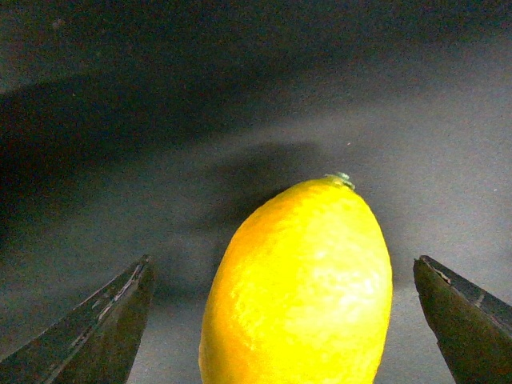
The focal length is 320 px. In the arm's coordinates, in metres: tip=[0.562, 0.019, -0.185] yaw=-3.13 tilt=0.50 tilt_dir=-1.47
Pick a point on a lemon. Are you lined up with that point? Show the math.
Lemon: pixel (301, 280)
Where the gripper would land: (281, 267)
Error right in the image ≈ 0.004 m
Error up in the image ≈ 0.003 m
Image right, in the arm's axes = (cos(yaw), sin(yaw)) = (cos(-3.13), sin(-3.13)) = (-1.000, -0.012)
Image up, in the arm's axes = (-sin(yaw), cos(yaw)) = (0.012, -1.000)
Move = error right × image right + error up × image up = 0.004 × (-1.000, -0.012) + 0.003 × (0.012, -1.000) = (-0.004, -0.003) m
New position = tip + move = (0.562, 0.019) + (-0.004, -0.003) = (0.558, 0.016) m
Length of the move = √((-0.004)² + (-0.003)²) = 0.005 m
Lined up (within 0.02 m)? 0.005 < 0.02, so yes
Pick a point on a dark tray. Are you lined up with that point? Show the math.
Dark tray: pixel (241, 95)
Where the gripper would land: (281, 267)
Error right in the image ≈ -0.015 m
Error up in the image ≈ 0.060 m
Image right, in the arm's axes = (cos(yaw), sin(yaw)) = (cos(-3.13), sin(-3.13)) = (-1.000, -0.012)
Image up, in the arm's axes = (-sin(yaw), cos(yaw)) = (0.012, -1.000)
Move = error right × image right + error up × image up = -0.015 × (-1.000, -0.012) + 0.060 × (0.012, -1.000) = (0.016, -0.060) m
New position = tip + move = (0.562, 0.019) + (0.016, -0.060) = (0.578, -0.041) m
Length of the move = √(0.016² + (-0.060)²) = 0.062 m
Lined up (within 0.02 m)? 0.062 ≥ 0.02, so no
